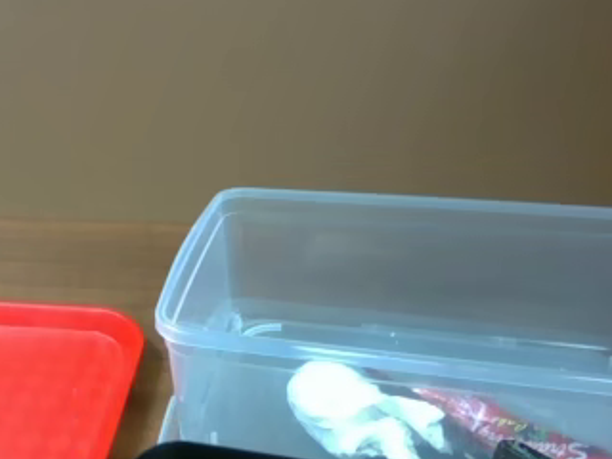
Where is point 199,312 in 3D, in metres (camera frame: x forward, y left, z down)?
(0.346, 0.060, 0.047)

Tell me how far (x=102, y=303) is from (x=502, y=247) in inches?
11.53

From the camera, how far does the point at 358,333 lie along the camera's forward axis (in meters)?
0.457

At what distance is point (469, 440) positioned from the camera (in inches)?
11.86

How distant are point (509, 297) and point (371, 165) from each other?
0.696 feet

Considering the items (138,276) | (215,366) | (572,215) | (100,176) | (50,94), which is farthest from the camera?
(100,176)

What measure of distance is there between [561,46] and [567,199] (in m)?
0.144

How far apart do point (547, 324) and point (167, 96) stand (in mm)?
367

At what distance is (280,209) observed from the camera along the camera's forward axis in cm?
42.2

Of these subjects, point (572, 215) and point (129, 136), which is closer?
point (572, 215)

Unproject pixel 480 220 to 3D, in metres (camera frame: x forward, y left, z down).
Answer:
(0.421, -0.108, -0.005)

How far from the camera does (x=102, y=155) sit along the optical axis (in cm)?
59.6

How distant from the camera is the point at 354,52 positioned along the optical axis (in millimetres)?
569

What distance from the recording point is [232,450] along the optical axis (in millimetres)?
292

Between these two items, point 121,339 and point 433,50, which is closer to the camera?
point 121,339

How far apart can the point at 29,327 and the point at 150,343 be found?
0.092 metres

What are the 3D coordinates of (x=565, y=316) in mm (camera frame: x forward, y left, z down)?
(448, -168, 58)

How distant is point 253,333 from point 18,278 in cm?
22.1

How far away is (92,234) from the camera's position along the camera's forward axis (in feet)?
1.930

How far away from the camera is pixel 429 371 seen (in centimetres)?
26.6

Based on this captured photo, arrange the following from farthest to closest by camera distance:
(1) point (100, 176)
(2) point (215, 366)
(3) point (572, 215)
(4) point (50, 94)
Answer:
(1) point (100, 176), (4) point (50, 94), (3) point (572, 215), (2) point (215, 366)

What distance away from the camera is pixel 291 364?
270mm

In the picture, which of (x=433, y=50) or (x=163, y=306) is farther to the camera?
(x=433, y=50)
